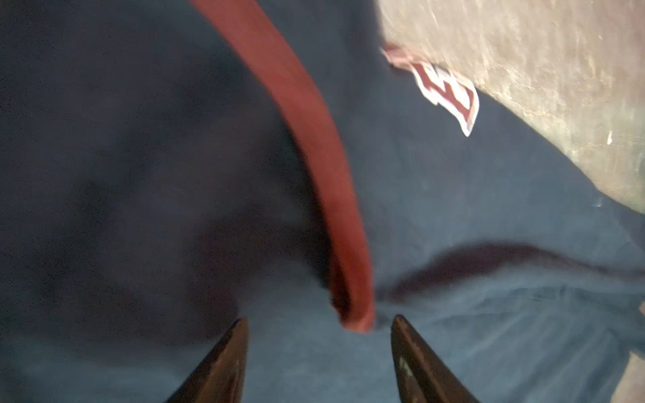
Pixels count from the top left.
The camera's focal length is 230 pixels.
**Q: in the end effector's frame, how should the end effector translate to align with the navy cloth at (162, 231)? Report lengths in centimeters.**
left 6.8; up 3.2

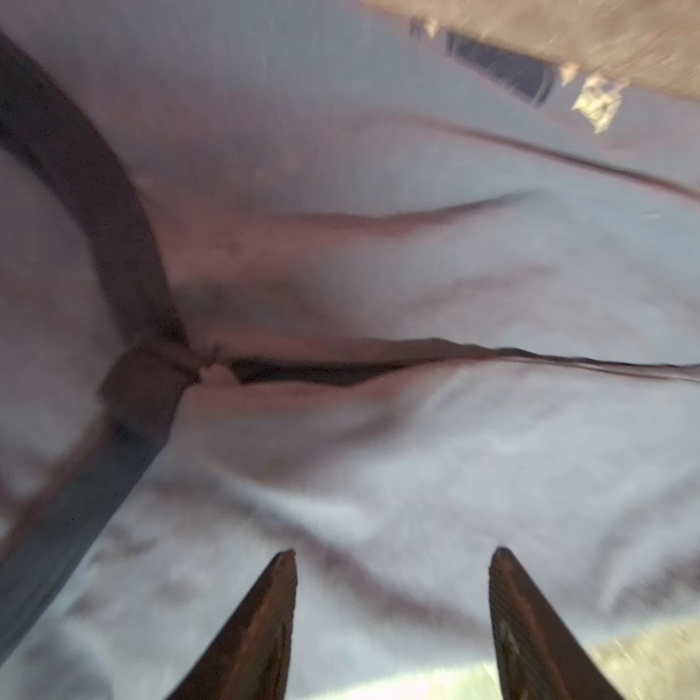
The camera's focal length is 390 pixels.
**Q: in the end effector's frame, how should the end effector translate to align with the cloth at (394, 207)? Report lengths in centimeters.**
right 0.2; up 6.5

